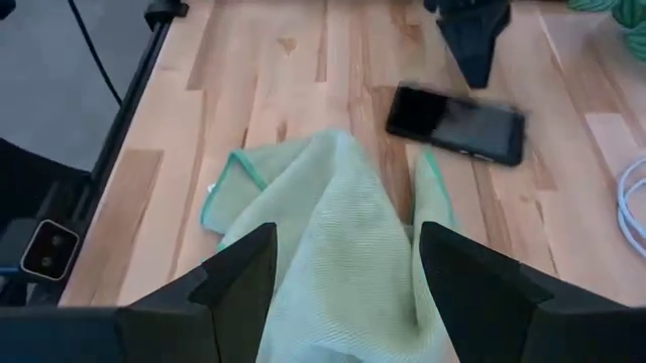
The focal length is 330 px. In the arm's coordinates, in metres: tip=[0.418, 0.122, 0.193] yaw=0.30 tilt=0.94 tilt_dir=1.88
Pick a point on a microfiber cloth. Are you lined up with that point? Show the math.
Microfiber cloth: pixel (353, 314)
Where the gripper would land if lowered vertically: (339, 315)
Gap right in the image ≈ 0.009 m
Gap up in the image ≈ 0.002 m
Image right, in the arm's axes = (cos(yaw), sin(yaw)) = (cos(0.30), sin(0.30)) = (0.955, 0.296)
Image up, in the arm's axes = (-sin(yaw), cos(yaw)) = (-0.296, 0.955)
Move = gap right × image right + gap up × image up = 0.009 × (0.955, 0.296) + 0.002 × (-0.296, 0.955) = (0.008, 0.005) m
Goal = tip + move = (0.418, 0.122) + (0.008, 0.005) = (0.426, 0.127) m
Length of the move = √(0.008² + 0.005²) = 0.009 m
Lined up (within 0.02 m)? 0.009 < 0.02, so yes
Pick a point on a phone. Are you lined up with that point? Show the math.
Phone: pixel (474, 127)
Where the gripper would land if lowered vertically: (339, 315)
Gap right in the image ≈ 0.162 m
Gap up in the image ≈ 0.212 m
Image right, in the arm's axes = (cos(yaw), sin(yaw)) = (cos(0.30), sin(0.30)) = (0.955, 0.296)
Image up, in the arm's axes = (-sin(yaw), cos(yaw)) = (-0.296, 0.955)
Move = gap right × image right + gap up × image up = 0.162 × (0.955, 0.296) + 0.212 × (-0.296, 0.955) = (0.092, 0.250) m
Goal = tip + move = (0.418, 0.122) + (0.092, 0.250) = (0.510, 0.372) m
Length of the move = √(0.092² + 0.250²) = 0.266 m
Lined up (within 0.02 m)? 0.266 ≥ 0.02, so no
